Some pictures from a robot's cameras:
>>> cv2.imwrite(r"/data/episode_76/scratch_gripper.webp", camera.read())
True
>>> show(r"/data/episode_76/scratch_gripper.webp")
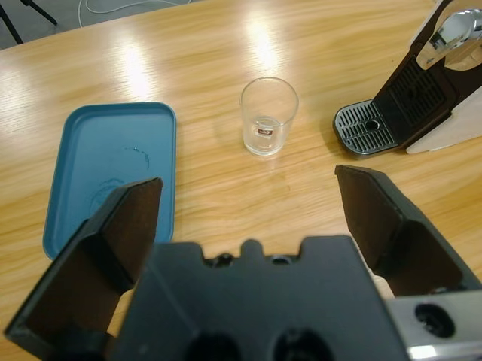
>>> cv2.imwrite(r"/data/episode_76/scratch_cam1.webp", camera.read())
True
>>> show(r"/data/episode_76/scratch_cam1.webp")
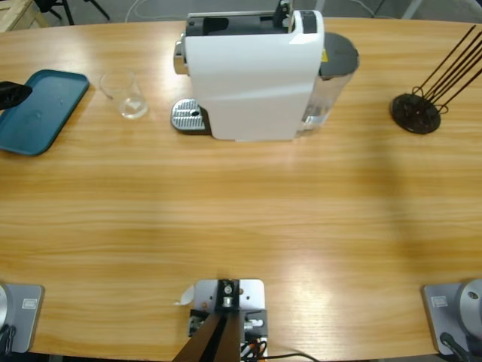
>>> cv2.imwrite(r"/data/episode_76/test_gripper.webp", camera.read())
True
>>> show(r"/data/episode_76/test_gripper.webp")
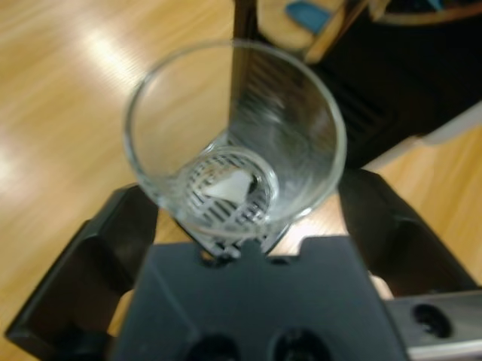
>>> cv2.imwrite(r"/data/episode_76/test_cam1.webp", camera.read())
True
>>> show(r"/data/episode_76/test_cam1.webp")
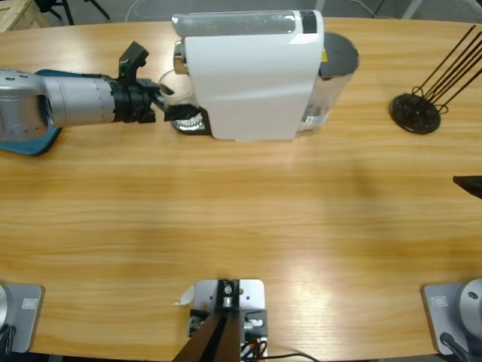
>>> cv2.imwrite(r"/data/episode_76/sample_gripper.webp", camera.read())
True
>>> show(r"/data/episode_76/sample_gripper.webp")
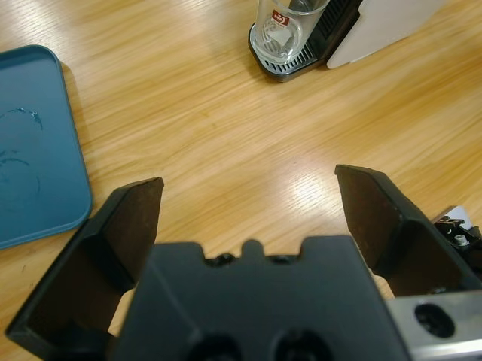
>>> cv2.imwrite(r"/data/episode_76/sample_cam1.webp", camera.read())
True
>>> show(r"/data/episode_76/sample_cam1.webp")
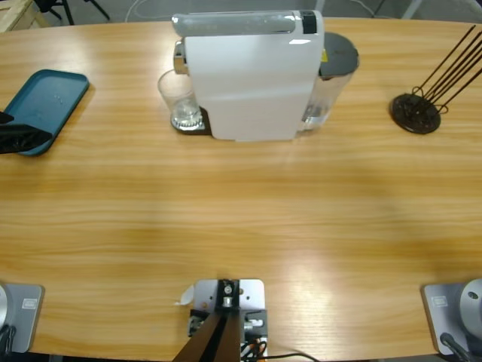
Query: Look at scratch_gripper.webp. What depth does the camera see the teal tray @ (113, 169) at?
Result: 32.8 centimetres
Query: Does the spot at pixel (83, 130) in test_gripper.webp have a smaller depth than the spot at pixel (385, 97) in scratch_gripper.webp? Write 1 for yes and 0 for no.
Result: 1
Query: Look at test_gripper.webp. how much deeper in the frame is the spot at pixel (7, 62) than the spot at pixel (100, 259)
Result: 11.3 centimetres
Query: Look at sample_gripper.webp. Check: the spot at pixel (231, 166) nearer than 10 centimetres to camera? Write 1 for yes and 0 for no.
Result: 0
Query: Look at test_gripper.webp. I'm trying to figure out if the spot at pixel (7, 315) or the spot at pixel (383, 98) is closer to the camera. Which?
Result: the spot at pixel (383, 98)
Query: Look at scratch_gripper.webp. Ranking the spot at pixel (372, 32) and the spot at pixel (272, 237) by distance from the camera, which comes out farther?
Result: the spot at pixel (372, 32)
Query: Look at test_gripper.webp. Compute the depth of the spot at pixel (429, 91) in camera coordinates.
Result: 6.3 centimetres
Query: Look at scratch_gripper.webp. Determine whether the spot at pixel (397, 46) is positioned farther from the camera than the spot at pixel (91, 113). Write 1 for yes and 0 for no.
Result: 1
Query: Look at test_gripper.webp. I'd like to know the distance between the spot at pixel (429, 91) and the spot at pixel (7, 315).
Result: 23.7 centimetres
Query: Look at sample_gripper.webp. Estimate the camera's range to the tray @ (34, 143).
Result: 26.7 centimetres
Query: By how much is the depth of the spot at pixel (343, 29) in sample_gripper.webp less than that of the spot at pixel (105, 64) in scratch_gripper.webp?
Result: 13.9 centimetres
